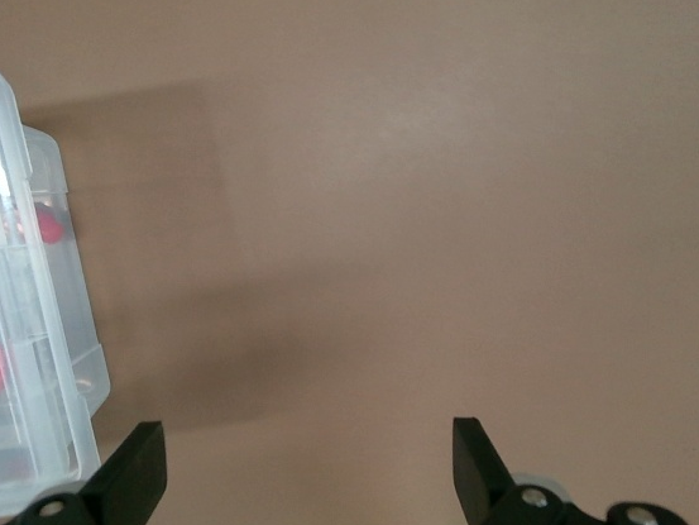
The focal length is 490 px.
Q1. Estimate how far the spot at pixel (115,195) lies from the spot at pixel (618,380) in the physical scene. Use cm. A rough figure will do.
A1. That's roughly 66 centimeters.

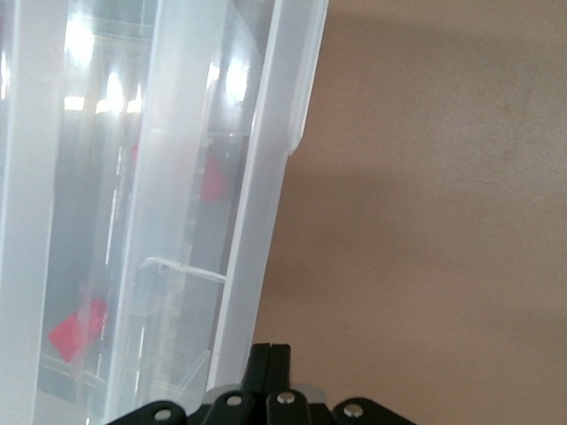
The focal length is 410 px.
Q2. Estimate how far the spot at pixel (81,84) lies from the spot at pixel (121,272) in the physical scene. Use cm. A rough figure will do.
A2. That's roughly 9 centimeters.

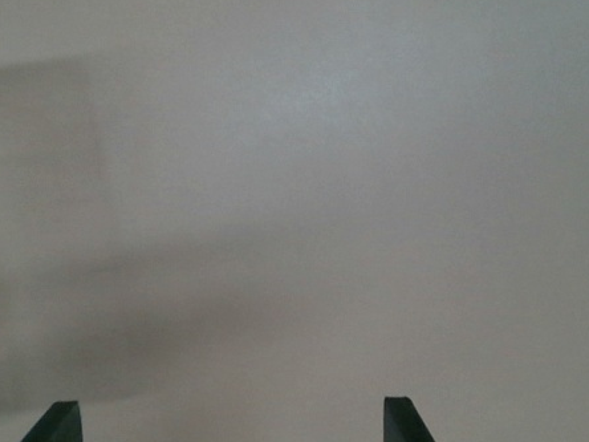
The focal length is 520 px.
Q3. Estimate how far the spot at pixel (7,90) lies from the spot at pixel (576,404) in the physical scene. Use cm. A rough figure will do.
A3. That's roughly 81 centimeters.

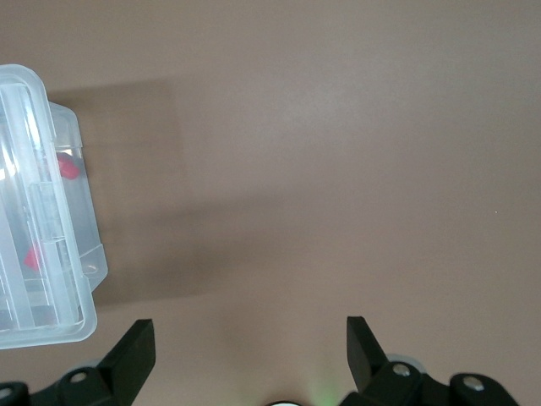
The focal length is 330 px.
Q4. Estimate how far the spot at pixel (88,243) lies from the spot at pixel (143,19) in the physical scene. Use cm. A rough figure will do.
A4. That's roughly 41 centimeters.

